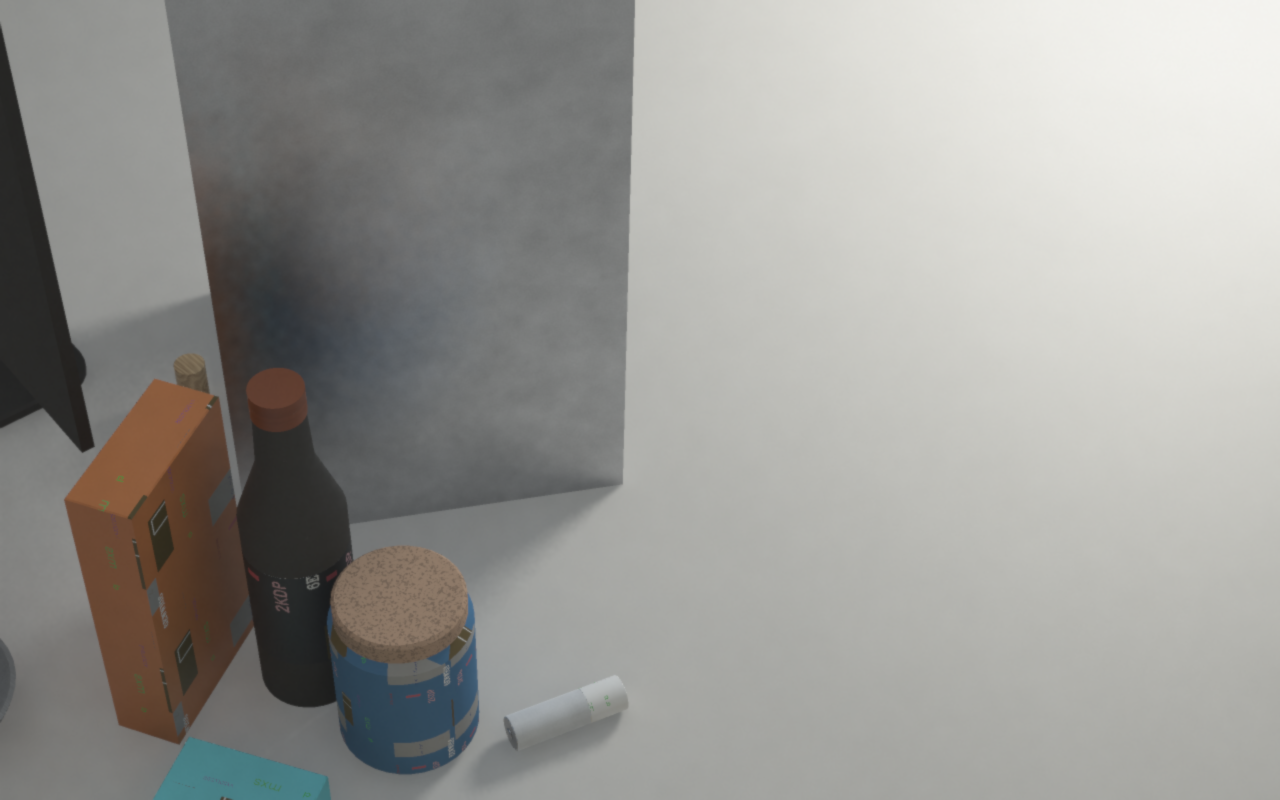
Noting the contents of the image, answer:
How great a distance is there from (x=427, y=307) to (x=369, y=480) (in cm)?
14.3

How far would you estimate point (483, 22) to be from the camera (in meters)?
1.121

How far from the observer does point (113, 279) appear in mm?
1520

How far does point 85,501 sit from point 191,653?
14.7 centimetres

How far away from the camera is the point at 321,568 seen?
118.4cm

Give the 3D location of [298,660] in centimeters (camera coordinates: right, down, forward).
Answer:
(-19.3, 14.7, 123.2)

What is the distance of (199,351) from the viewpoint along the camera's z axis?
147.1cm

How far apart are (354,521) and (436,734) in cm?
20.2

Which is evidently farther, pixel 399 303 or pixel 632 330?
pixel 632 330

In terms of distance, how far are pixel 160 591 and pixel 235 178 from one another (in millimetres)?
224

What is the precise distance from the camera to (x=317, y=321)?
1.240 meters

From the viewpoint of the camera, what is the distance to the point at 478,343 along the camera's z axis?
4.196ft

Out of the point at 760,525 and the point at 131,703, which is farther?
the point at 760,525

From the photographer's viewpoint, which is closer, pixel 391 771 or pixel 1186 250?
pixel 391 771

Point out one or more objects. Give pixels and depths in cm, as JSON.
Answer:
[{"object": "jar", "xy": [404, 659], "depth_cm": 115.7}, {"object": "bottle", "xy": [291, 542], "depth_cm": 116.4}]

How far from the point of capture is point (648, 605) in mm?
1323

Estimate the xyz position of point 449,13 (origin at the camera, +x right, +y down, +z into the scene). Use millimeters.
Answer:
(-97, -197, 1112)

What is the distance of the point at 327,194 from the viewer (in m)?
1.177
